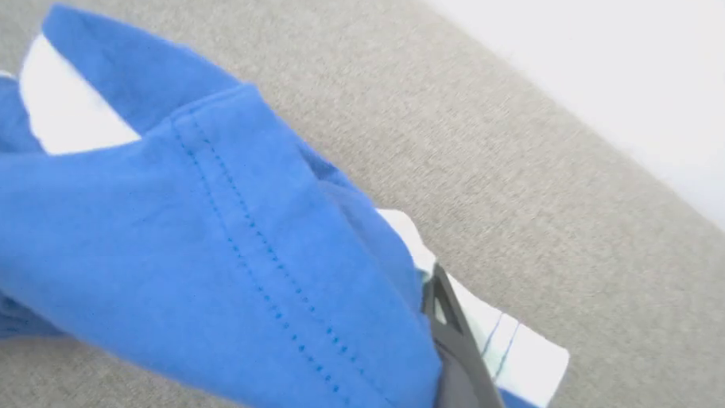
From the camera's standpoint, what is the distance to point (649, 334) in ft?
0.547

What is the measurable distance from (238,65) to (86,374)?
0.555ft

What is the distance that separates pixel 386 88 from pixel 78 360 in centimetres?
19.9

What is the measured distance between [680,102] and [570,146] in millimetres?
137

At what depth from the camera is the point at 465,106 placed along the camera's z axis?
24.9 centimetres

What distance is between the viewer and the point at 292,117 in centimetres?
22.1

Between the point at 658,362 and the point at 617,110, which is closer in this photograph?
the point at 658,362

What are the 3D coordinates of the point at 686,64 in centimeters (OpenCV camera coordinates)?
(24.5, -10.9, 27.5)

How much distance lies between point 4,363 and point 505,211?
22.0 centimetres

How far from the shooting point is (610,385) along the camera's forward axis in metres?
0.151

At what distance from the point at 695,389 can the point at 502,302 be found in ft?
0.334

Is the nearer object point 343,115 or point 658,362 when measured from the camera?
point 658,362

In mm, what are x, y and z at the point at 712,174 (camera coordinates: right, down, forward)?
(296, -28, 293)

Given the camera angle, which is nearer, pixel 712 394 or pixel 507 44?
pixel 712 394

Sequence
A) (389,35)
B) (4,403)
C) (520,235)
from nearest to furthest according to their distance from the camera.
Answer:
1. (4,403)
2. (520,235)
3. (389,35)

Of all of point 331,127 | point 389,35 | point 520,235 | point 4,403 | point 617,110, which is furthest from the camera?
point 617,110

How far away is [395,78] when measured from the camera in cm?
25.3

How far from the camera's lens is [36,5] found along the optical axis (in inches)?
10.06

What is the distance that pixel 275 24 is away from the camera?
267mm

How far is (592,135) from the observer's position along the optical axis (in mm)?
258

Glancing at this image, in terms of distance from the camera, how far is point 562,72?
0.357 m

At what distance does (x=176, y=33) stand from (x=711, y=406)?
13.48 inches

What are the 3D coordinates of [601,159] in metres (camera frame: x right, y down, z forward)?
(0.157, -0.031, 0.242)
